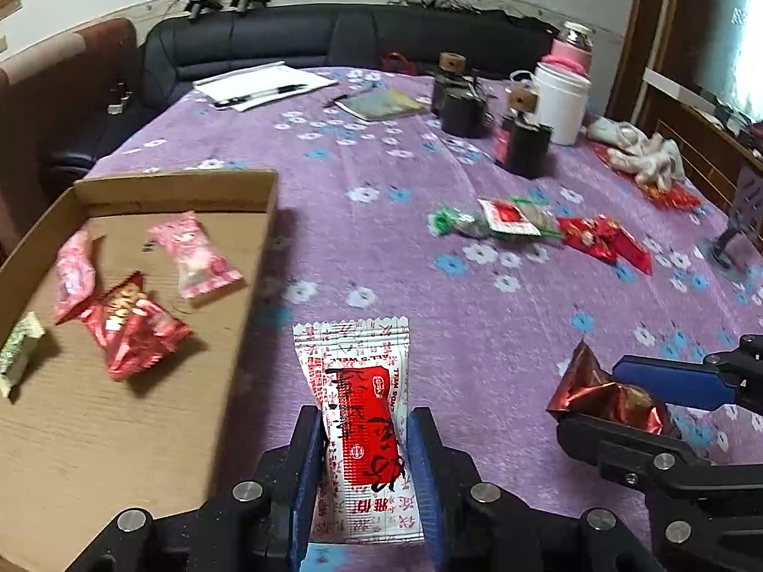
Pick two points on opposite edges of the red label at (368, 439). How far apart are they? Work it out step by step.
True span: about 3.9 cm
Edges: (357, 368), (376, 491)
Apparent span = sqrt((376 - 357)^2 + (491 - 368)^2) = 124 px
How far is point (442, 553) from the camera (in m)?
0.067
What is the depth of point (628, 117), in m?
1.259
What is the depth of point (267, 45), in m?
1.185
